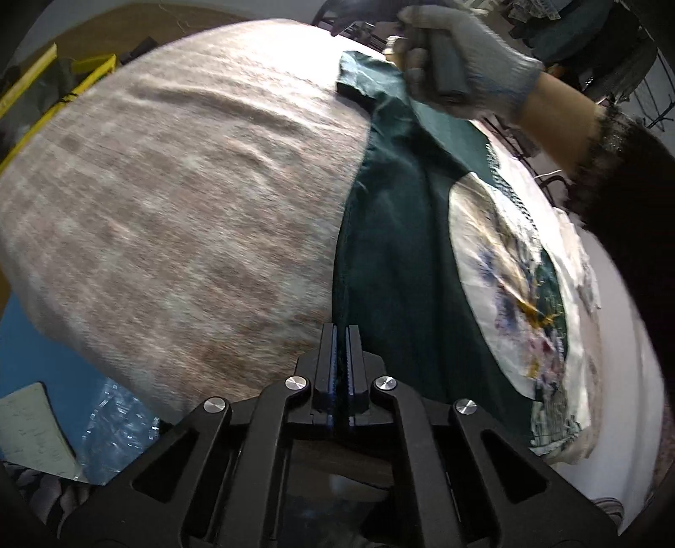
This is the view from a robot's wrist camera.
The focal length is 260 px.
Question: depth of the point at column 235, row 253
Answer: The camera is 12.3 cm from the point at column 235, row 253.

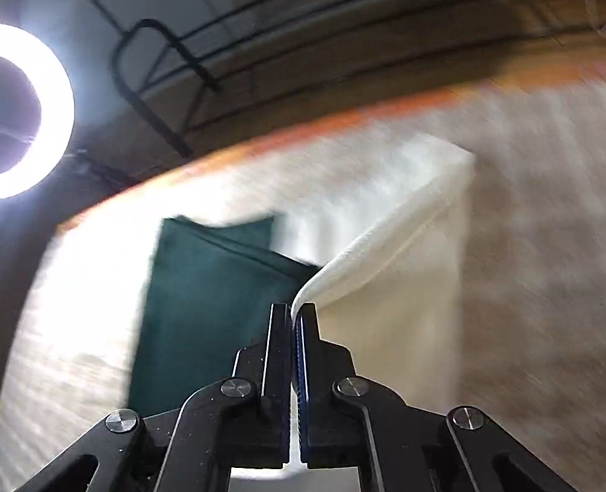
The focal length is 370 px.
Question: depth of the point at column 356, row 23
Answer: The camera is 94.2 cm from the point at column 356, row 23.

